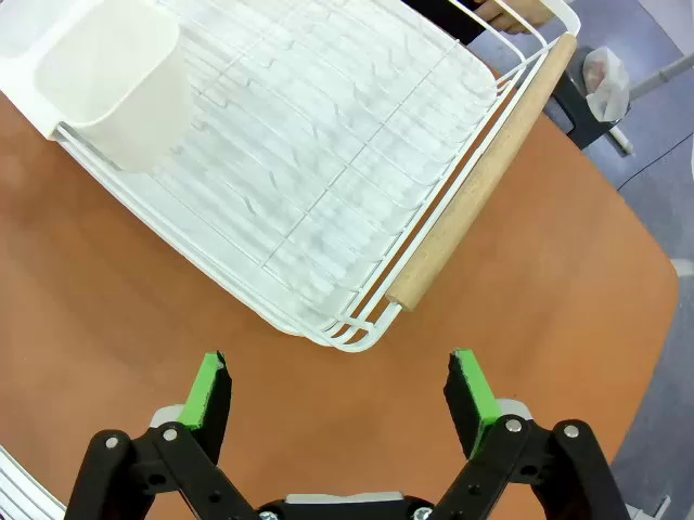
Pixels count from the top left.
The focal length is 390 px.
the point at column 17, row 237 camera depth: 26 centimetres
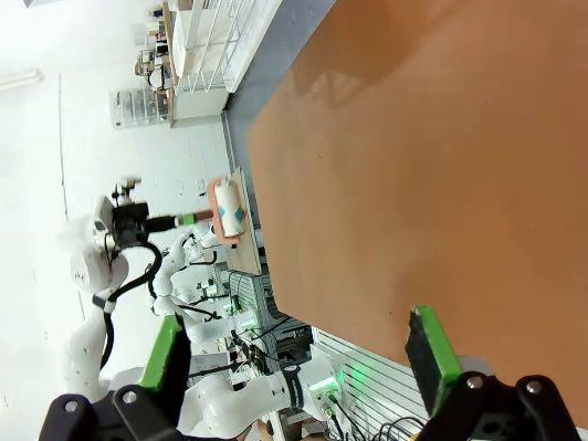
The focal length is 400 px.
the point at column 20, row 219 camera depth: 418 centimetres
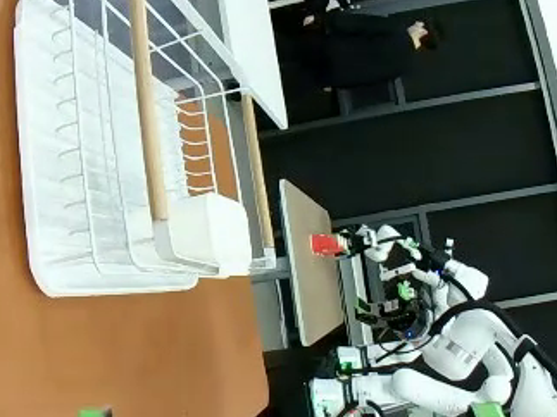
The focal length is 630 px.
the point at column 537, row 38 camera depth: 446 centimetres
